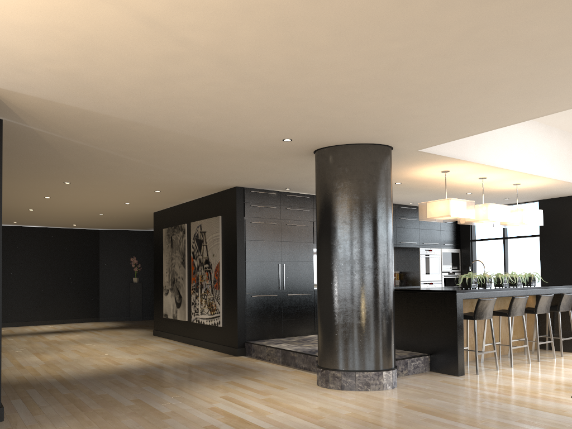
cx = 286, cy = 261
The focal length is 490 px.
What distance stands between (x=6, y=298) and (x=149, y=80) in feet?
38.6

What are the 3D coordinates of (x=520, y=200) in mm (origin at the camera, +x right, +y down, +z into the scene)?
(4694, -1229, 9854)

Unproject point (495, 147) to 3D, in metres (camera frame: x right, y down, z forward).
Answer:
(2.88, -1.57, 6.77)

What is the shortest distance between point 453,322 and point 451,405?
1630mm

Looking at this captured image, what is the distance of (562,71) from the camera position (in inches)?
142

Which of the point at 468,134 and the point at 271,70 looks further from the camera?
the point at 468,134

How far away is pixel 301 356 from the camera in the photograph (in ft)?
22.1

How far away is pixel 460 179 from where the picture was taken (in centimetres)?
759

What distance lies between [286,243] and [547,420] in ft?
16.6

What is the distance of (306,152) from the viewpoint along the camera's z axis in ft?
19.2

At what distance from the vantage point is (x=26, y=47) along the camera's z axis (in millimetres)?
3129

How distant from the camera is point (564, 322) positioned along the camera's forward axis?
794 centimetres

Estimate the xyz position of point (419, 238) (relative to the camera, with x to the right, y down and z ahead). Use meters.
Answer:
(2.85, -0.49, 10.49)

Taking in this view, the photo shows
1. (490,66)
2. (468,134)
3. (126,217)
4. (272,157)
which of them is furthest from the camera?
(126,217)

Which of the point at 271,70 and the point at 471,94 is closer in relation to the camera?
the point at 271,70

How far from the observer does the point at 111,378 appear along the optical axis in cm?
626

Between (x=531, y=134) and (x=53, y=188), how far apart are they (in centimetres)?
747

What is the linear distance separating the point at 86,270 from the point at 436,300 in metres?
11.2

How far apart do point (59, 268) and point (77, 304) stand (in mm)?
1139

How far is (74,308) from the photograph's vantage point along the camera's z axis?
14193 mm

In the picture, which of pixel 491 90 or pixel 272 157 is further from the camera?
pixel 272 157

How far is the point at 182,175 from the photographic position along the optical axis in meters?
7.06

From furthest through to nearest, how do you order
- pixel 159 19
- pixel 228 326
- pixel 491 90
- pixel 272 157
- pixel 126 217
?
pixel 126 217
pixel 228 326
pixel 272 157
pixel 491 90
pixel 159 19
